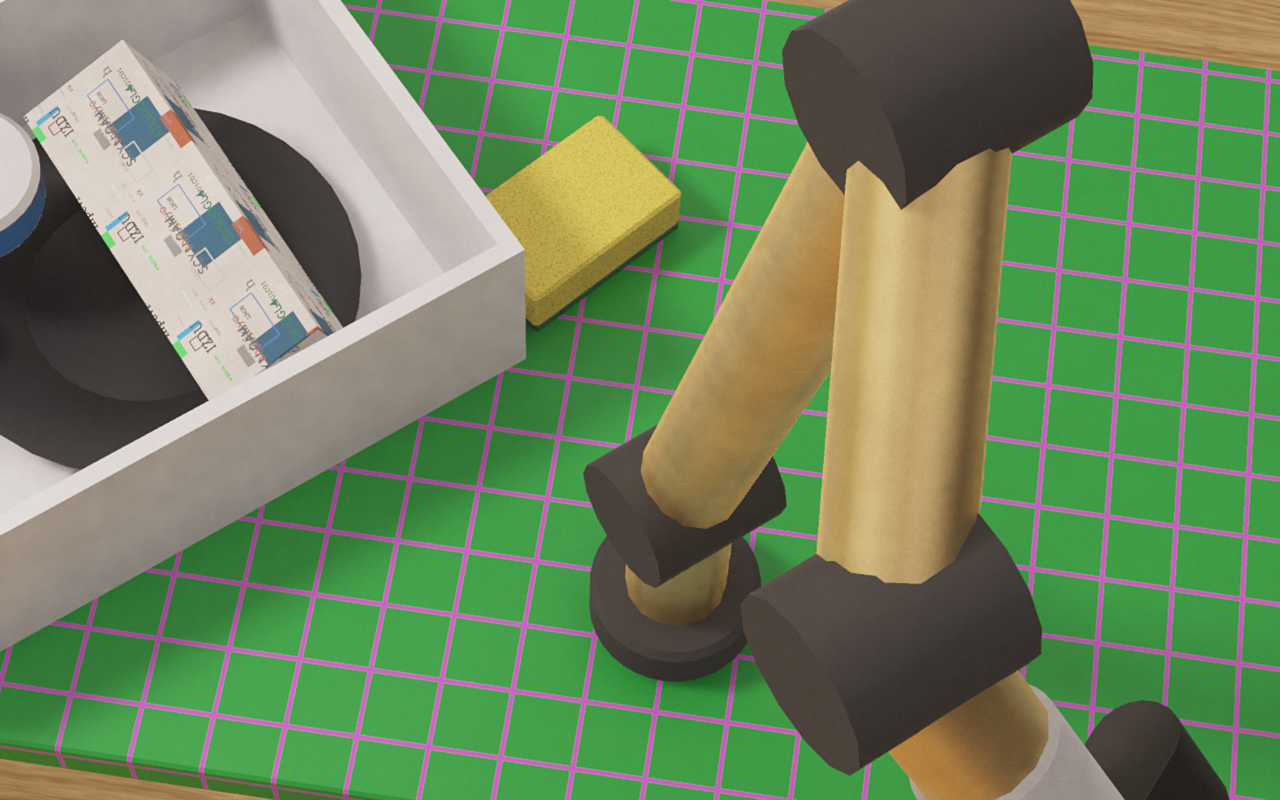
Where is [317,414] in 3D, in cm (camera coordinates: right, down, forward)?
(-17.2, 0.8, 151.6)

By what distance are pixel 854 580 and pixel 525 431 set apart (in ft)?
2.198

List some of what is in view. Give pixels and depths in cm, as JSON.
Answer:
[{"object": "sponge", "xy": [584, 216], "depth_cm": 161.3}]

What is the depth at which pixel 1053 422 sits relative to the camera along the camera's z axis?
1.602m

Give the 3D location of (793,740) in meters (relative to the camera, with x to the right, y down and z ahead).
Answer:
(0.081, 0.181, 1.508)

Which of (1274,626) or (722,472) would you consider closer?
(722,472)

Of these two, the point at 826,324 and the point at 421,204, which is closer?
the point at 826,324

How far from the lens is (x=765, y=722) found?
1512mm

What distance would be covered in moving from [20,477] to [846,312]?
2.474 feet

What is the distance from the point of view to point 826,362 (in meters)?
1.149

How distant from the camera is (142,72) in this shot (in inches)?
61.05

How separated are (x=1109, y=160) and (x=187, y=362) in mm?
563

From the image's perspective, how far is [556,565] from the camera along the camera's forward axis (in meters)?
1.552

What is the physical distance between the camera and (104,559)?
150.5 centimetres

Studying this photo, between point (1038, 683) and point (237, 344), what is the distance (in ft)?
1.524

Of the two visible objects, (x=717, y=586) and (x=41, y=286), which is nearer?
(x=717, y=586)

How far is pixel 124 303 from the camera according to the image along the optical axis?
1.613 meters

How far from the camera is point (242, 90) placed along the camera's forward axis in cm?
168.8
